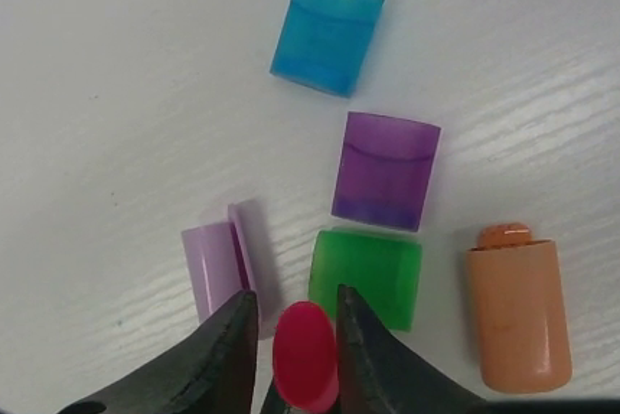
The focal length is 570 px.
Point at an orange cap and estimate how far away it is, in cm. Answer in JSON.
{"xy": [512, 267], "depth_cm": 14.8}
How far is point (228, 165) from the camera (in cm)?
18.3
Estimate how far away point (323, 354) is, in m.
0.146
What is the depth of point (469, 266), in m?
0.155
